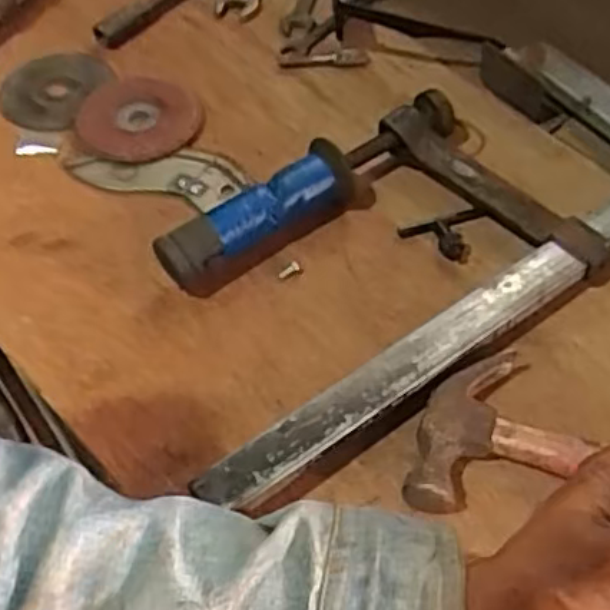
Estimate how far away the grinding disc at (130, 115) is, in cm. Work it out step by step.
Edges: (74, 121), (204, 121)
Actual size ≈ 9.3 cm
Apparent size = 204 − 74 = 130 px
Focal length ≈ 830 px
Depth = focal length × actual size / apparent size = 830 × 9.3 / 130 = 59.4 cm
